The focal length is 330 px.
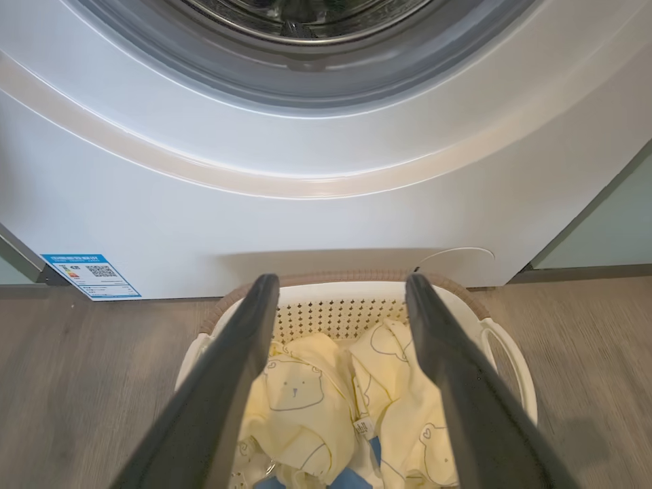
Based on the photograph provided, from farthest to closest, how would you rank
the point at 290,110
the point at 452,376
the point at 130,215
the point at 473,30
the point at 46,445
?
1. the point at 46,445
2. the point at 130,215
3. the point at 290,110
4. the point at 473,30
5. the point at 452,376

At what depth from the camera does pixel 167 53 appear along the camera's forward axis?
21.3 cm

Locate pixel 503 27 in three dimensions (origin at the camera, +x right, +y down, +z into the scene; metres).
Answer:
(0.115, -0.141, 0.202)

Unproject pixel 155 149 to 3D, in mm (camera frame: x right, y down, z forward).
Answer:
(-135, -76, 269)

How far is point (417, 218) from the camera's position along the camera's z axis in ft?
1.10

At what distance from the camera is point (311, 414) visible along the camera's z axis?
332 millimetres

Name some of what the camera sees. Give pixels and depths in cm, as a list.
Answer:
- clothes [340, 383]: 38.4 cm
- blue QR sticker [90, 275]: 40.7 cm

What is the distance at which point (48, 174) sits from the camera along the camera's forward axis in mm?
272

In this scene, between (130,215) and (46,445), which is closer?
(130,215)

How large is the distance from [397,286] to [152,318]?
0.35 meters

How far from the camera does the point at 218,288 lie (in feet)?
1.47

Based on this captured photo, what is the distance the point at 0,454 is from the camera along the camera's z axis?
0.39m

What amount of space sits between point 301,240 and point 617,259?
0.45m

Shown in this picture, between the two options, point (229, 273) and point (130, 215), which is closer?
point (130, 215)

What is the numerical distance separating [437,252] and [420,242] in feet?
0.12

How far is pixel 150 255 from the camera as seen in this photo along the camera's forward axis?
37.4 cm

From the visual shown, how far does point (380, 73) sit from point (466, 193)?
14.3 cm

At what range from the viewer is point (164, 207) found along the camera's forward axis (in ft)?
1.02
